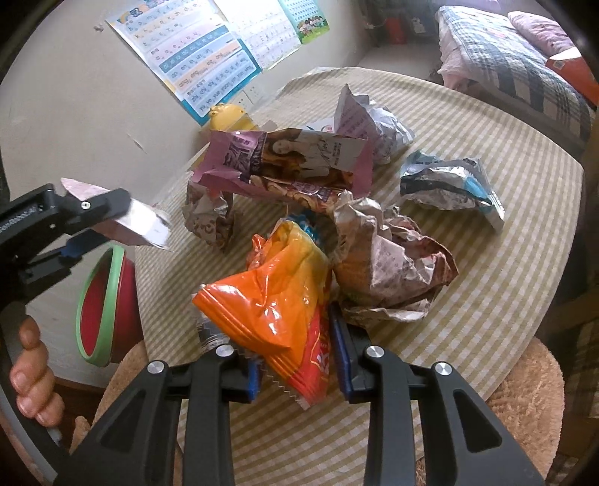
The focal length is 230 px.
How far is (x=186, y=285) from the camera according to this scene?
238 millimetres

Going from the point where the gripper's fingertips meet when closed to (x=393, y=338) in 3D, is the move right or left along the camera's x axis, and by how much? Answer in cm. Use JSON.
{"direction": "right", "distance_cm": 6.0}

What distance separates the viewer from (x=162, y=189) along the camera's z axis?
1.321 feet

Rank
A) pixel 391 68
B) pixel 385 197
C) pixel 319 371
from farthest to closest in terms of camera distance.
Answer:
pixel 391 68
pixel 385 197
pixel 319 371

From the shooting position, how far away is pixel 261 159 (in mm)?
165

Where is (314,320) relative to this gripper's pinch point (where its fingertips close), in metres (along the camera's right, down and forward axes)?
(0.006, -0.006, -0.027)

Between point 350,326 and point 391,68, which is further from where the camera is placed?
point 391,68

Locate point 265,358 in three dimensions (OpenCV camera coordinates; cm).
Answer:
(-1.3, 4.1, 8.1)

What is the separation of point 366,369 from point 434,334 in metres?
0.082

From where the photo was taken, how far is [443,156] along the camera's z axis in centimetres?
17.6

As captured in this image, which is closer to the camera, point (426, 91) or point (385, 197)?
point (385, 197)

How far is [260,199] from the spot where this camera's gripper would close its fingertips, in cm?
10.2

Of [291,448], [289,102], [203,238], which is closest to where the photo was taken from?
[291,448]

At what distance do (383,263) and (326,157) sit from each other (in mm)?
95

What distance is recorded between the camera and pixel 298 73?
2.964 feet

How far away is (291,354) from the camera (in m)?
0.084

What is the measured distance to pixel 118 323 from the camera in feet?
0.860

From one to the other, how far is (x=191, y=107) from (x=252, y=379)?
81.7 cm

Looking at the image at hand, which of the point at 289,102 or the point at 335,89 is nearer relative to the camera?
the point at 335,89

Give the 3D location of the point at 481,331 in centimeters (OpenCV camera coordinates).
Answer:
(11.8, 5.1, 10.8)

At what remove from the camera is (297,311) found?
0.313 feet

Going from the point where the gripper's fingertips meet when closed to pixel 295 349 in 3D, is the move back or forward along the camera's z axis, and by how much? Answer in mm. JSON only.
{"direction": "back", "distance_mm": 44}

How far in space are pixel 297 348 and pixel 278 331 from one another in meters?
0.011

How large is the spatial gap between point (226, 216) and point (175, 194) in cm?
21.6

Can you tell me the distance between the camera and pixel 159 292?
0.833ft

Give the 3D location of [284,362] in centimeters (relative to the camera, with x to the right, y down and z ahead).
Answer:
(-0.6, 4.3, 8.2)
